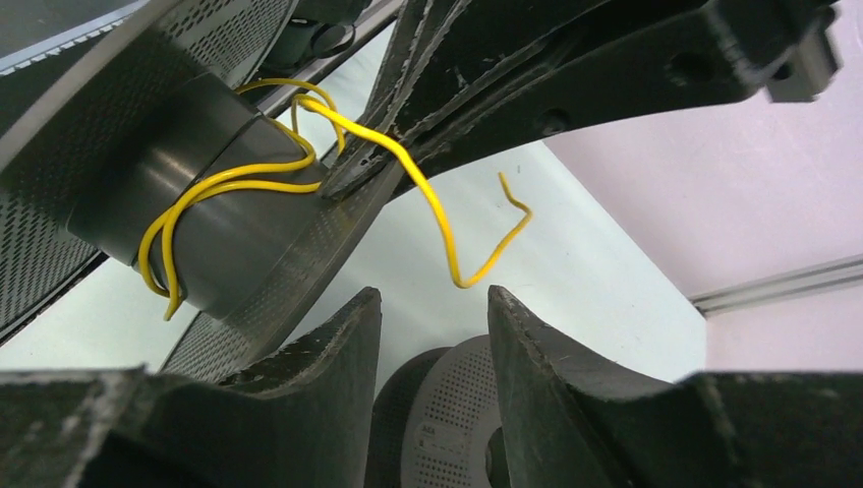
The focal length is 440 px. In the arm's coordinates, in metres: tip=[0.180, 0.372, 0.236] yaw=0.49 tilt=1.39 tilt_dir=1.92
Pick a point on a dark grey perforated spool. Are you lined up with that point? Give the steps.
Dark grey perforated spool: at (454, 421)
Spot straight below the gripper: (246, 379)
Offset right in the picture ≈ 0.133 m
Offset up in the picture ≈ -0.025 m
Picture right, in the arm's axes = (cos(yaw), sin(yaw)) = (cos(0.49), sin(0.49)) = (0.882, 0.471)
Picture up, in the arm's axes = (-sin(yaw), cos(yaw)) = (-0.471, 0.882)
Move = offset right × picture right + offset up × picture up = 0.133 × (0.882, 0.471) + (-0.025) × (-0.471, 0.882) = (0.129, 0.041) m
Target = tip + move = (0.180, 0.372) + (0.129, 0.041) = (0.309, 0.413) m
Length of the move = √(0.129² + 0.041²) = 0.135 m
Lined up (within 0.02 m)? 0.135 ≥ 0.02, so no
